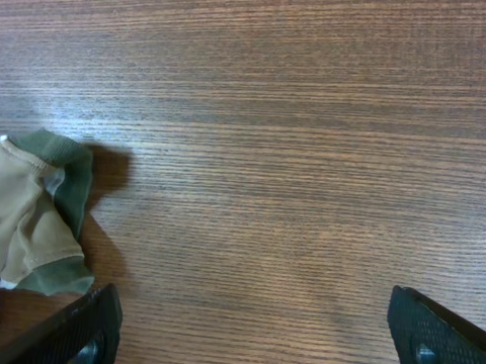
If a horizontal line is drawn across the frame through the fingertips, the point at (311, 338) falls below it.
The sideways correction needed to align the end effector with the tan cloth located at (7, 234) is 13 centimeters to the left.
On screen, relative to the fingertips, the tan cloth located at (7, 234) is higher.
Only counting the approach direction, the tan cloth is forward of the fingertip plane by 7 centimeters.
